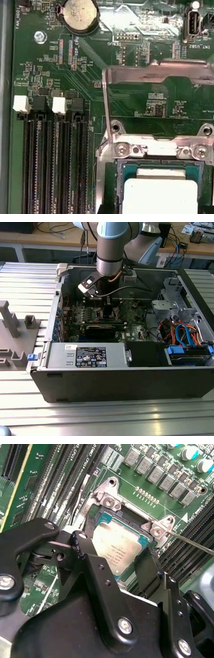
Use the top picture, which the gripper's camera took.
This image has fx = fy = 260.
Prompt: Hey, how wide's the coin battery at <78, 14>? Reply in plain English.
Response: Maybe 0.023m.

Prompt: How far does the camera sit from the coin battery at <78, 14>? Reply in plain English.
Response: The depth is 0.150m.

